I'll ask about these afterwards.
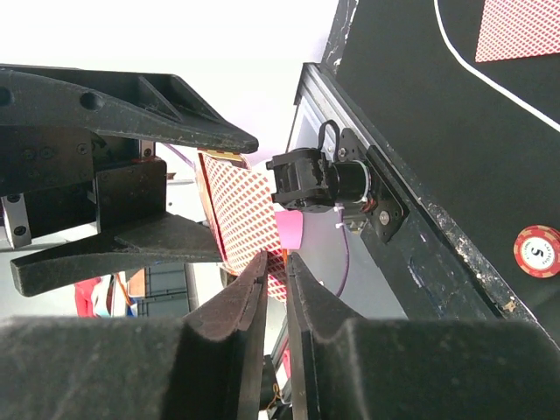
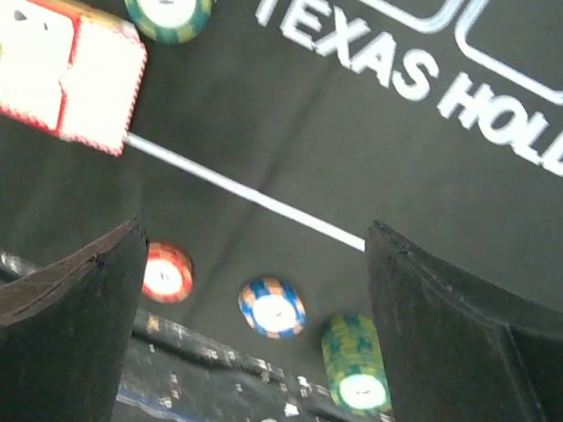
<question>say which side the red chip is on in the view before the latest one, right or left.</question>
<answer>right</answer>
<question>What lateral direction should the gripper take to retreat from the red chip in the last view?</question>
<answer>right</answer>
